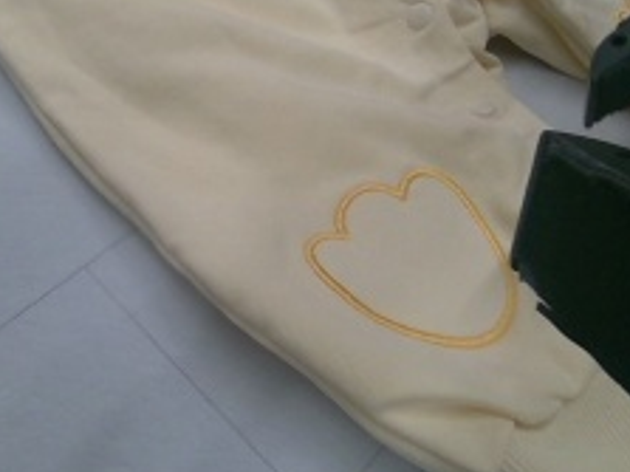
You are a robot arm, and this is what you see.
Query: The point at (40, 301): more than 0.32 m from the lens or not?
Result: Nope
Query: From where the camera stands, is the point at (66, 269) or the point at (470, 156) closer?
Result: point at (66, 269)
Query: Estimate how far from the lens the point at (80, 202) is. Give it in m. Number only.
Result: 0.182
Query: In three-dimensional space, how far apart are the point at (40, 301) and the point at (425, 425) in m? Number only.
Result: 0.106
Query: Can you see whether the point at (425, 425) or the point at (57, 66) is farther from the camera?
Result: point at (57, 66)
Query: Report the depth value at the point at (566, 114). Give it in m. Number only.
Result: 0.246
